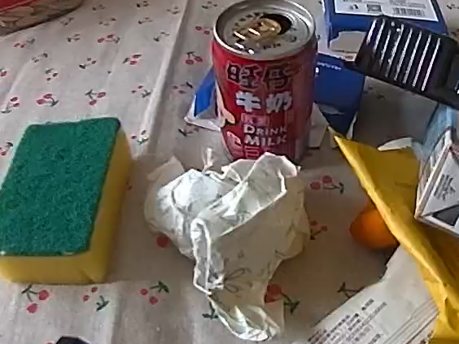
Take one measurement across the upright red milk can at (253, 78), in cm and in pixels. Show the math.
Real size ≈ 4.9 cm
Edges: (212, 76), (314, 83)
Size in the image = sqrt((314 - 212)^2 + (83 - 76)^2) = 102 px
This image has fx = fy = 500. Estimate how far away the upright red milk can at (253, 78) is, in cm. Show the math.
Distance from the camera = focal length * real size / size in the image = 500 * 4.9 / 102 = 24.0 cm
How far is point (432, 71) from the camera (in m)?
0.236
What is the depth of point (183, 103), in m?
0.311
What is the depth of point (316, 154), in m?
0.293
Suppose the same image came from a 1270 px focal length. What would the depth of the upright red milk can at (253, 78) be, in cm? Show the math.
Distance from the camera = focal length * real size / size in the image = 1270 * 4.9 / 102 = 61.0 cm
